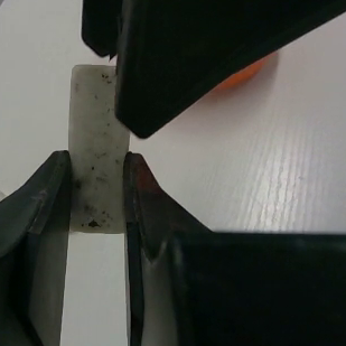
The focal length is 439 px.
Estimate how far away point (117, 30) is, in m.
0.15
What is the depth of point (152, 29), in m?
0.10
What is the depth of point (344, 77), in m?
0.41
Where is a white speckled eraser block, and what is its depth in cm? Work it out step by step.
Position in the image: (97, 134)
Endpoints: (99, 65), (99, 232)
Size in the image = 232 − 65 = 167 px
Real size ≈ 5.4 cm
Depth = focal length × real size ÷ size in the image = 439 × 5.4 ÷ 167 = 14.2 cm
